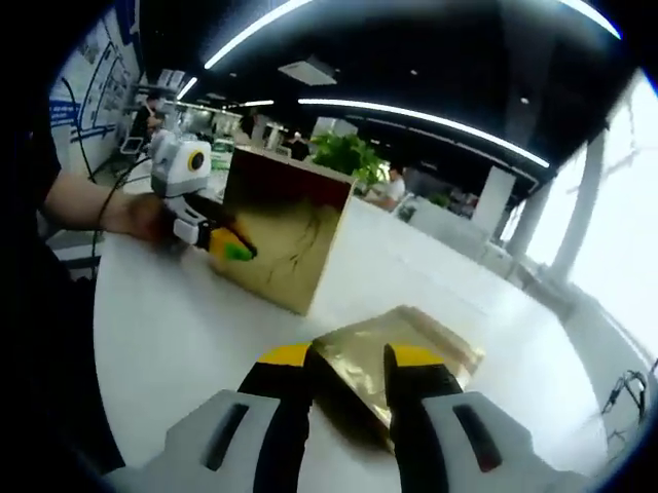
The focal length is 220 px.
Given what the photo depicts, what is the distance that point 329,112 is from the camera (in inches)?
187.83

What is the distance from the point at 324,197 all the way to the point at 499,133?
4323mm

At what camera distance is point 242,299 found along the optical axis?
0.734 feet

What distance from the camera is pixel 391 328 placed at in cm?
21.4

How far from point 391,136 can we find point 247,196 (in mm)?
5382

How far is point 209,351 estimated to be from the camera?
14.6 cm

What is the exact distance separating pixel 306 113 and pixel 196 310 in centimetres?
590.0

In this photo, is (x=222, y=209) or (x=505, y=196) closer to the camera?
(x=222, y=209)

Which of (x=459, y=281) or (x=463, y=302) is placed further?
(x=459, y=281)

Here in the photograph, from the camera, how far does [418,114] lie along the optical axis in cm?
360.8

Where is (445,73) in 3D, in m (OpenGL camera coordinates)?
(1.392, 2.438, -2.114)

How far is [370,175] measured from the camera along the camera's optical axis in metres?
0.939

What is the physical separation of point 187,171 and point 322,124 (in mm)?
5609

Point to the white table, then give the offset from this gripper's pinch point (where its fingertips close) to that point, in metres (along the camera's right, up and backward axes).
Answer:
[175, 339], offset (-0.162, -0.027, -0.007)

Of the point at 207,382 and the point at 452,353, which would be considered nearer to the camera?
the point at 207,382

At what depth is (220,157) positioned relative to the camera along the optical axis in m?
0.722

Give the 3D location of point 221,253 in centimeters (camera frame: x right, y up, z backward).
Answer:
(-13.0, -0.7, -20.1)

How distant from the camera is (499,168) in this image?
401.5 cm
